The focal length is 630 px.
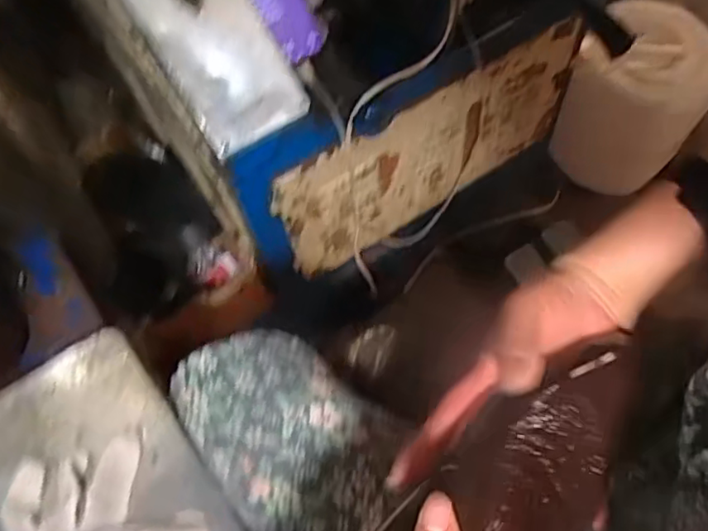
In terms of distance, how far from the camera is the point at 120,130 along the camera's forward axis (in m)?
1.07

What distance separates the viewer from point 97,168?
1.04m

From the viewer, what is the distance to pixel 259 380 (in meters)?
0.47

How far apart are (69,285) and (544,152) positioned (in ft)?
3.60

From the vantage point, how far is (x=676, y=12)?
4.087 ft

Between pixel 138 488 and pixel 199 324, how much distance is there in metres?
0.60

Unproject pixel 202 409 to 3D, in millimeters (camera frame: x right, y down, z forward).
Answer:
(-110, 107, 480)

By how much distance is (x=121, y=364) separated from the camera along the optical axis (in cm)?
52.6

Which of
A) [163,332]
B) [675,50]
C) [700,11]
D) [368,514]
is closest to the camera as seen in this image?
[368,514]

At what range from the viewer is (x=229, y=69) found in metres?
0.77

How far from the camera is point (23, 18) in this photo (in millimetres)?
1421

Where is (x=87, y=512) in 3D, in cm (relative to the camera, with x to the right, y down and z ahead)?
(-19.1, 18.0, 47.9)

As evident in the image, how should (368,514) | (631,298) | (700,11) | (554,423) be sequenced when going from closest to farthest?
(554,423), (631,298), (368,514), (700,11)

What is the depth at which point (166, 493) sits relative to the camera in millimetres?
479

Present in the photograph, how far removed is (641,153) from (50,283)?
1232mm

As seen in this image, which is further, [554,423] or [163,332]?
[163,332]

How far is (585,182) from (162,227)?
3.158 ft

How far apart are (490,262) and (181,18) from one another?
2.877ft

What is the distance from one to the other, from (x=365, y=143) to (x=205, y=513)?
58.4cm

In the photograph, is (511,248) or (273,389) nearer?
(273,389)

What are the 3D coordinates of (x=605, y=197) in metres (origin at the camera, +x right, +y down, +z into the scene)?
(0.580, -0.158, 1.409)

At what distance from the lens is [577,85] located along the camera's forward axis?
127.1 cm

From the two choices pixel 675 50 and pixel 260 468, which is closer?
pixel 260 468
